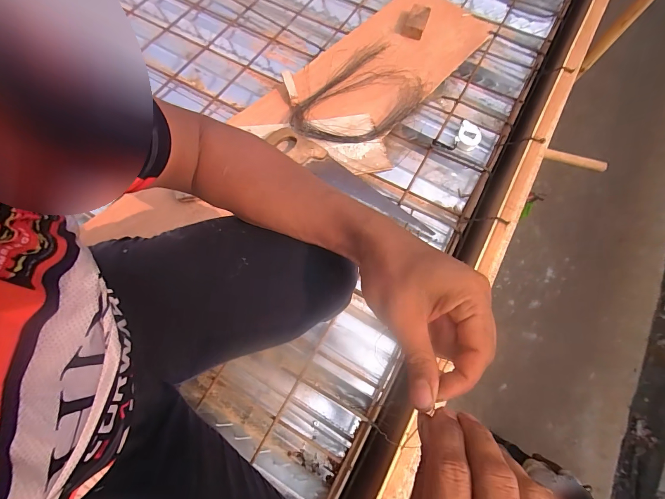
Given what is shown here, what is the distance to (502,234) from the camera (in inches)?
28.59

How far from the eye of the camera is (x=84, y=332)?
0.257 meters

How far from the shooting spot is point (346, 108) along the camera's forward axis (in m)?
0.928

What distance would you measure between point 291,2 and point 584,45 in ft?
3.267

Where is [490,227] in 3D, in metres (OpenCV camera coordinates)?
(0.358, -0.050, 0.747)

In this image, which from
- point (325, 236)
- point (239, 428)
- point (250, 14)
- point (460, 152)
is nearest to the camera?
point (325, 236)

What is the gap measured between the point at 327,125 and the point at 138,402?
2.360 feet

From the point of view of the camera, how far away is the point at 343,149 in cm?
85.5

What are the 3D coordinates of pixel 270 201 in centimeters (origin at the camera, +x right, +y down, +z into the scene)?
(-6.0, -4.6, 31.7)

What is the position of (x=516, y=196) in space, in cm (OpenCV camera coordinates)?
(42.7, -12.2, 76.7)

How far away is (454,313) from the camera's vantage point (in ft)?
0.753

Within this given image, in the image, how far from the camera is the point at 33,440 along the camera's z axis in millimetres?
215

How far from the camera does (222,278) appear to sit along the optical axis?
340mm

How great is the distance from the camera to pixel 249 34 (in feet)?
3.608

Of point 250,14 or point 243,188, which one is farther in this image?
point 250,14

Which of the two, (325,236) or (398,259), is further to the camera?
(325,236)

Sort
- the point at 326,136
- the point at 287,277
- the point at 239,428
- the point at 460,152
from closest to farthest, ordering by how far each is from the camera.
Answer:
the point at 287,277 < the point at 239,428 < the point at 326,136 < the point at 460,152

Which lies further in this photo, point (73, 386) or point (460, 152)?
point (460, 152)

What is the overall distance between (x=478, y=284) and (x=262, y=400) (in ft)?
2.024

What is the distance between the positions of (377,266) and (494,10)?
1411 millimetres

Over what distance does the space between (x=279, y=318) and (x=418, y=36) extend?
1074mm

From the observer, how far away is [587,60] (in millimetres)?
1827

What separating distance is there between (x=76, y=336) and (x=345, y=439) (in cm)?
58.8
